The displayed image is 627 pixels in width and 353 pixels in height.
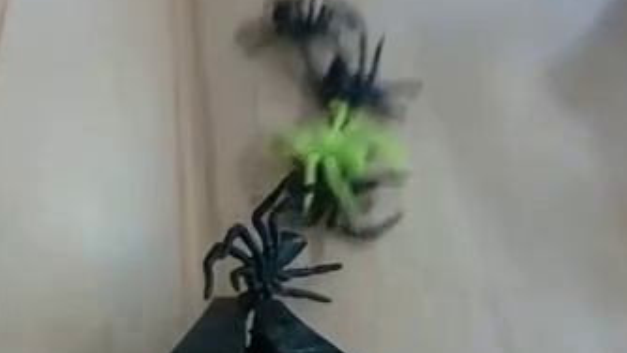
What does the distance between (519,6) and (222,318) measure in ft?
0.499

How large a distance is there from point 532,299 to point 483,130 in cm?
4.8

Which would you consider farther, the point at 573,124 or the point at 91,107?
the point at 573,124

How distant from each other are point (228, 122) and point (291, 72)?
0.026 m

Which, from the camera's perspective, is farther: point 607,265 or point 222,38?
point 222,38

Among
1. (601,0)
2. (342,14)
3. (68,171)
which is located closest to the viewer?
(68,171)

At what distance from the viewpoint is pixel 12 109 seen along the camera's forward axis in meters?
0.144

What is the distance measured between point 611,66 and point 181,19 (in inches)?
4.81

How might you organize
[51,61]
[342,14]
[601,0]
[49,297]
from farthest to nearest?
1. [601,0]
2. [342,14]
3. [51,61]
4. [49,297]

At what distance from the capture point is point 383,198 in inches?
5.79

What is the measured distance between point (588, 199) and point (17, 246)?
13.2 centimetres

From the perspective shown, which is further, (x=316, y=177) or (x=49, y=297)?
(x=316, y=177)

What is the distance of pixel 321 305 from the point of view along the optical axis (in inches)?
4.98

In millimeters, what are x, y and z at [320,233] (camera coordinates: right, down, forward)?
(1, 13, 137)

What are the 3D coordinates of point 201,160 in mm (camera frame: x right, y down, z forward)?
(-27, -4, 144)

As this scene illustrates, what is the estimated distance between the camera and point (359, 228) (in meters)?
0.140

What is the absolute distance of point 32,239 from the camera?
0.122 m

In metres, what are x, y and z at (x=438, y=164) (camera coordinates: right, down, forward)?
(0.029, -0.003, 0.157)

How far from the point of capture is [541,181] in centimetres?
16.0

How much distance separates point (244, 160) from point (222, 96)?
22mm

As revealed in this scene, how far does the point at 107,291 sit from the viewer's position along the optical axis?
0.119m

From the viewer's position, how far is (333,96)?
0.164m

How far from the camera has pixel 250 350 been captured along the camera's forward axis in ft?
0.297
